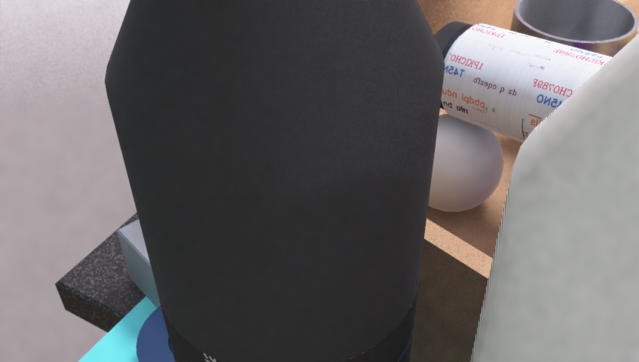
- closer to camera (the ball at [463, 165] vs point [267, 200]): point [267, 200]
- 3D dist point [322, 170] to the ball at [463, 165] (inches): 11
- point [240, 196] depth from viewpoint (inches): 6
- point [322, 170] distance to camera (inches): 6
- farther item, point [621, 143] vs point [154, 86]: point [154, 86]
- point [387, 200] distance from lens (inches): 6
- camera-to-point [284, 52] distance (inches): 5
